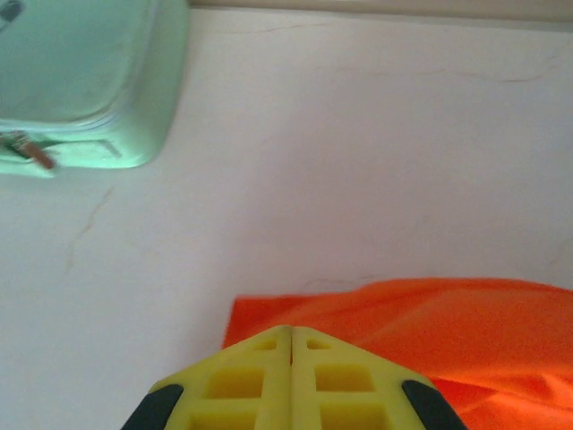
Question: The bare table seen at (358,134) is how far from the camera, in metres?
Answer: Somewhere near 0.352 m.

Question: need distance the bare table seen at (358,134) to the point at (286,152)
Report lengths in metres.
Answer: I get 0.075 m.

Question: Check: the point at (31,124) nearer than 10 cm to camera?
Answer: no

